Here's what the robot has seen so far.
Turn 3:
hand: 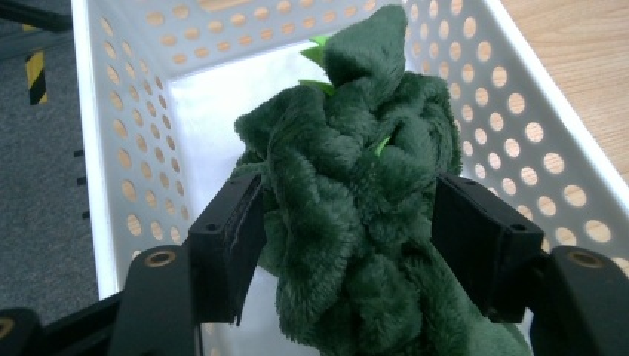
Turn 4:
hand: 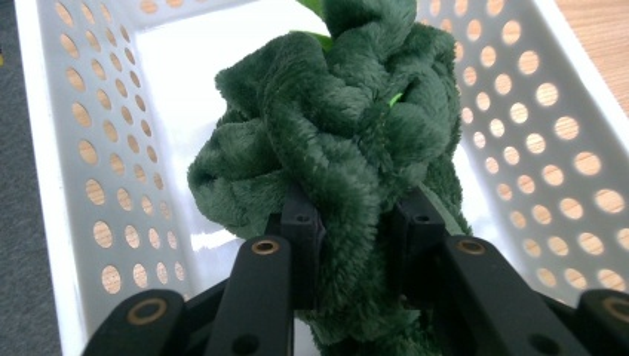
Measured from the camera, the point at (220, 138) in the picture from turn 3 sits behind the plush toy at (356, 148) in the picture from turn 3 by 0.097 metres.
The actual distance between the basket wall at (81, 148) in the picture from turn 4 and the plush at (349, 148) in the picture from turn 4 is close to 0.084 metres.
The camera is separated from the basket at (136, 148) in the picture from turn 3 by 0.139 metres.
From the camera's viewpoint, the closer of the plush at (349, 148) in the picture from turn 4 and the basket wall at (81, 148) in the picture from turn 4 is the plush.
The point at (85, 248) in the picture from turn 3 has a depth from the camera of 0.791 metres.
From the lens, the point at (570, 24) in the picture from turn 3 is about 0.220 metres away.
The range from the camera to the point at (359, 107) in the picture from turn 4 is 0.078 metres.
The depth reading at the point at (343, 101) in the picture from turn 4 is 0.077 metres.
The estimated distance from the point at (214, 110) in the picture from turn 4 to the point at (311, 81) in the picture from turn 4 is 0.110 metres.
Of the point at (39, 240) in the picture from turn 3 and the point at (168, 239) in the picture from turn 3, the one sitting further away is the point at (39, 240) in the picture from turn 3.
